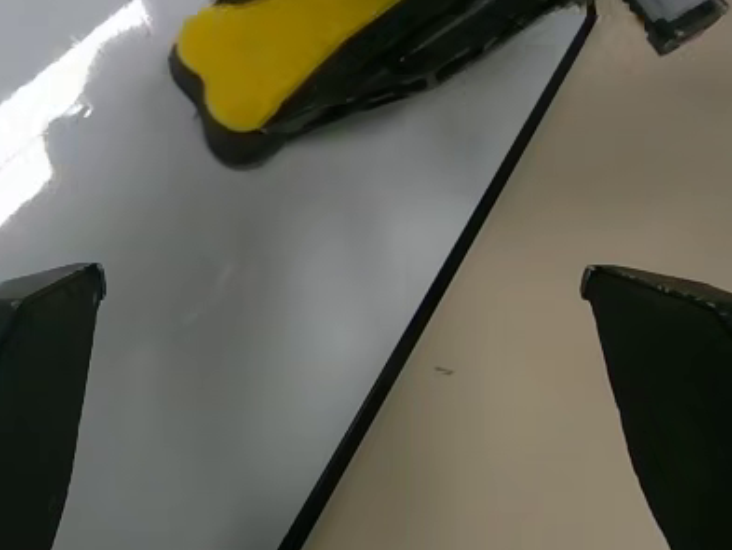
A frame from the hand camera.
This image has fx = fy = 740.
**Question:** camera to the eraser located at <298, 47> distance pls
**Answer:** ~15.9 centimetres

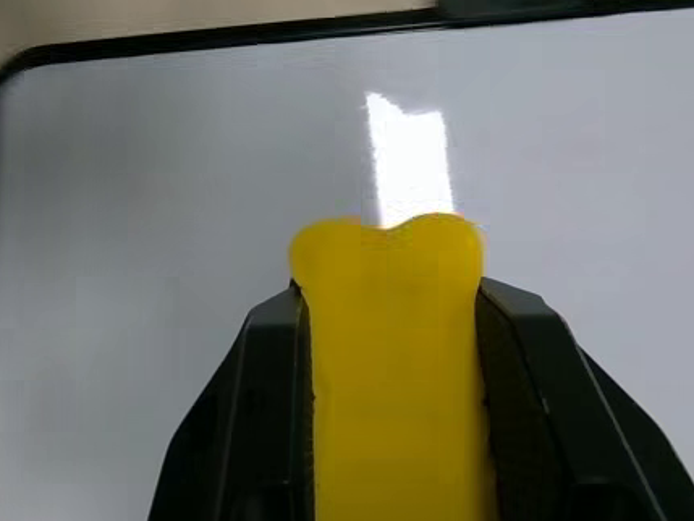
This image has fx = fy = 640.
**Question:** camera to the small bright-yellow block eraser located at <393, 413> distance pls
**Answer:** ~8.8 centimetres

